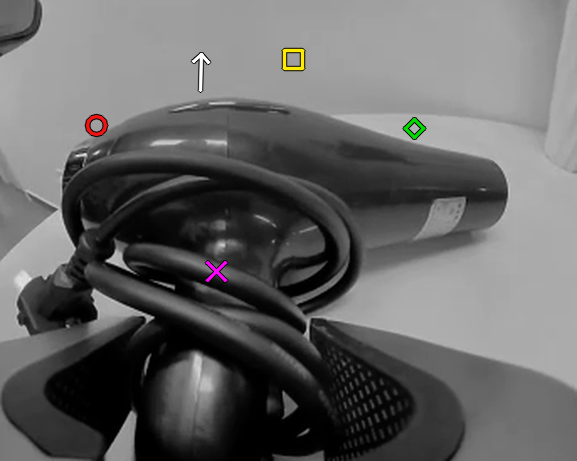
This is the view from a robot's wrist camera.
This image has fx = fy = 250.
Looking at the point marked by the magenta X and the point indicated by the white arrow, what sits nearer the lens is the point marked by the magenta X.
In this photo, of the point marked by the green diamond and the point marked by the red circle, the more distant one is the point marked by the red circle.
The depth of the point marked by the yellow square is 35.3 cm.
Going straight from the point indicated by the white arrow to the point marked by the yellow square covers 18.1 cm.
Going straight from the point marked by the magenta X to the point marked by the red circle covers 84.5 cm.
